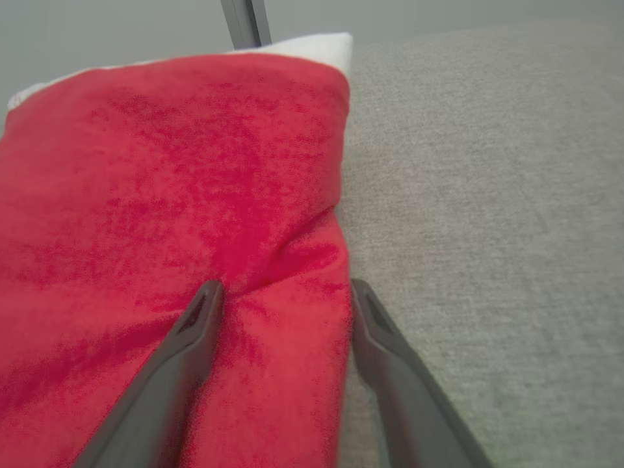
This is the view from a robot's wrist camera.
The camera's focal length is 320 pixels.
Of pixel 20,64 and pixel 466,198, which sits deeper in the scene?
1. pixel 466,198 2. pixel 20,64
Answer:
2
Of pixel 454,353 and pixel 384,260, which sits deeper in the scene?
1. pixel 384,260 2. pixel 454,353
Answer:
1
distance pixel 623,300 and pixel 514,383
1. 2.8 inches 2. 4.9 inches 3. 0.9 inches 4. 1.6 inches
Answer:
4
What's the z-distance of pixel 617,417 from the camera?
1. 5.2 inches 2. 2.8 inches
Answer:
2
